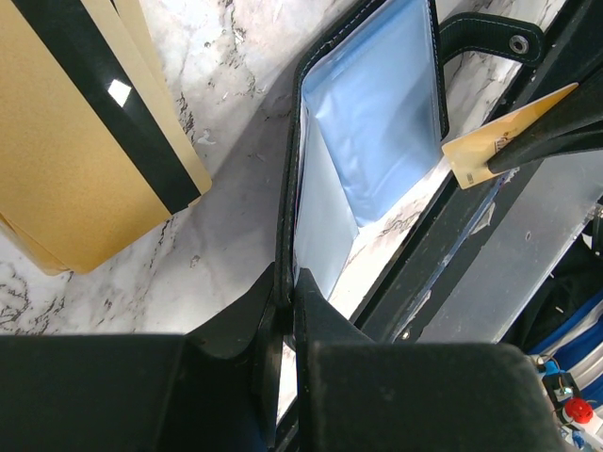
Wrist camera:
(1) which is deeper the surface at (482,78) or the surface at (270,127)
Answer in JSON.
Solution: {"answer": "surface at (482,78)"}
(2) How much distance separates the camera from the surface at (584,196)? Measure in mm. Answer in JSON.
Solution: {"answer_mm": 563}
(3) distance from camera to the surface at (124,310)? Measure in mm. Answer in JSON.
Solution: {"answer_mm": 144}
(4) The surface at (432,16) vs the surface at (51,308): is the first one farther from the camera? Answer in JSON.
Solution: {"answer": true}
